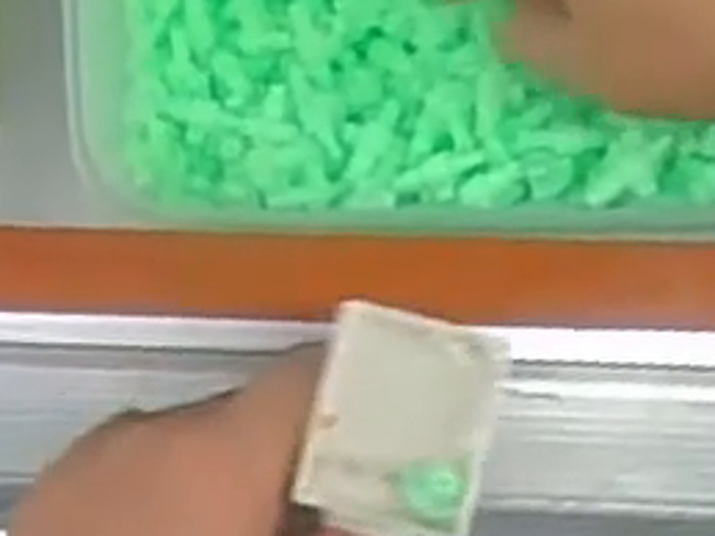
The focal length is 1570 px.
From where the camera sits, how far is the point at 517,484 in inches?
19.42

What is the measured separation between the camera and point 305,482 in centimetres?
32.6

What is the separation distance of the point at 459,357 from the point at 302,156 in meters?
0.123

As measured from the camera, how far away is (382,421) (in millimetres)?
328

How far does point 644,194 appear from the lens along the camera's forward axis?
412mm

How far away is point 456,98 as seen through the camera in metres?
0.429

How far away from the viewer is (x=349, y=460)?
1.076 feet

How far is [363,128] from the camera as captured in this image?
0.437m

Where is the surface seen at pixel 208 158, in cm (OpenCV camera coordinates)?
(-4.2, -3.1, 44.0)

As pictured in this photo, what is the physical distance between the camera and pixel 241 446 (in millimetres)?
327

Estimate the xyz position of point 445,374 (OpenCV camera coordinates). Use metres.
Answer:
(0.017, 0.022, 0.328)

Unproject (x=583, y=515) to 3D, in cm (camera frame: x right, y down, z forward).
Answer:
(6.8, 7.5, 49.5)

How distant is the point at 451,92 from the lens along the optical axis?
1.414 ft
